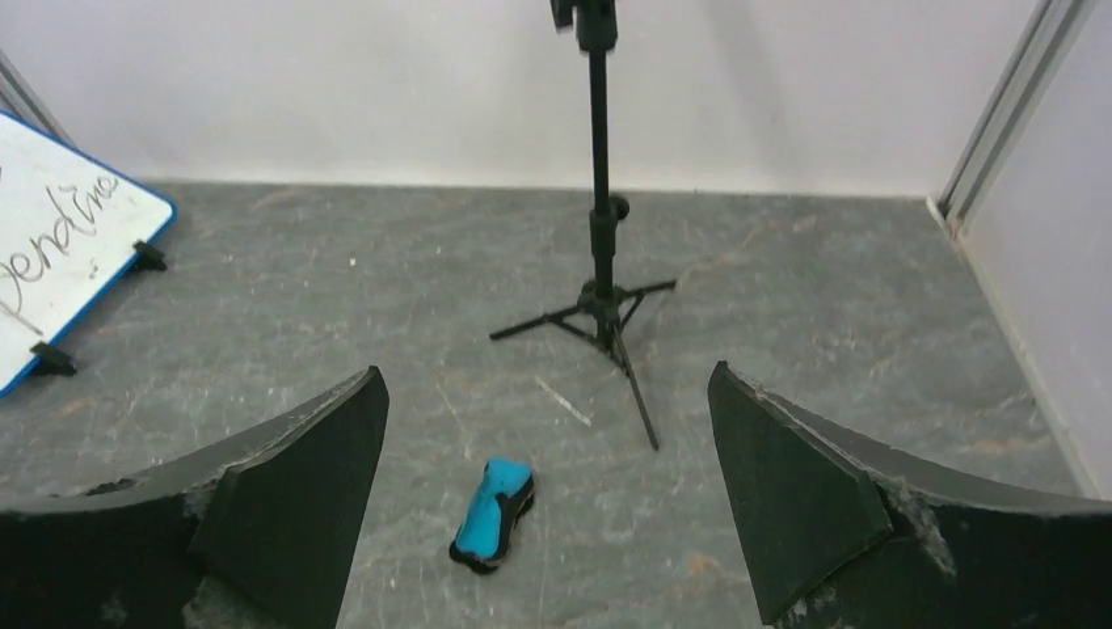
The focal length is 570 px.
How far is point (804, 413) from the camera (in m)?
0.110
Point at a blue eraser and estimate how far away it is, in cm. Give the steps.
Position in the image: (500, 501)
Edge pixels: (472, 569), (519, 462)
Span in pixels = sqrt((519 - 472)**2 + (569 - 462)**2) = 117 px
Actual span ~ 7.9 cm
Depth = focal length * actual span / span in pixels = 570 * 7.9 / 117 = 38.5 cm
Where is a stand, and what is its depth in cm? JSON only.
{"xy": [607, 212], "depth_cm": 40.4}
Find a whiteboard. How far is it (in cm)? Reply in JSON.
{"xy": [79, 212], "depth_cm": 62.8}
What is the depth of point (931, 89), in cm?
56.7
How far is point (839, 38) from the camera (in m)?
0.550
